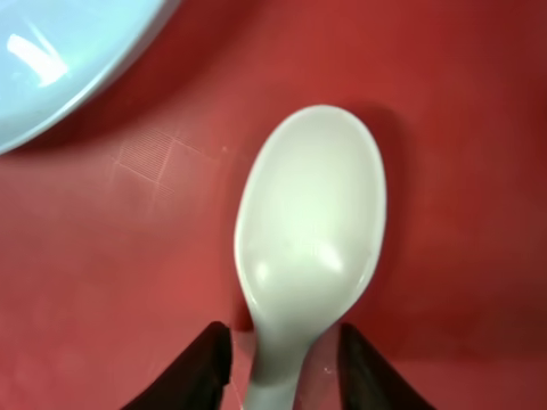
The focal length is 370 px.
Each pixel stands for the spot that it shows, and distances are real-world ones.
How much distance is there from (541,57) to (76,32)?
109 mm

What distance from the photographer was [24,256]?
11.6 centimetres

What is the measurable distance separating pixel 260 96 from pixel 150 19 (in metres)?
0.031

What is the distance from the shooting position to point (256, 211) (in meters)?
0.086

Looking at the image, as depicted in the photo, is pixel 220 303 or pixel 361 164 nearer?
pixel 361 164

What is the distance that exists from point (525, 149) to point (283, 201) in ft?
0.180

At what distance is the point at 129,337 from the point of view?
114 millimetres

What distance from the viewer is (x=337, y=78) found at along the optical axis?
85 mm

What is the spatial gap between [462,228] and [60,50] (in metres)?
0.110

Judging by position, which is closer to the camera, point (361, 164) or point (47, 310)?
point (361, 164)

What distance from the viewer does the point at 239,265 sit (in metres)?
0.089

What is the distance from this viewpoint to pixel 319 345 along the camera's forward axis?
0.315 ft

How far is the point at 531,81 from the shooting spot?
7.7 cm

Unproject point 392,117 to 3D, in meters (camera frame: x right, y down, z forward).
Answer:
(0.027, -0.020, 0.084)

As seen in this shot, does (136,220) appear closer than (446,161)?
No

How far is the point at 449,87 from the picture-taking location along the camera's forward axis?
0.264 feet

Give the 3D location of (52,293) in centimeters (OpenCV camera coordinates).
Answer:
(-6.9, 2.8, 11.7)

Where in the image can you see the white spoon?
(307,244)
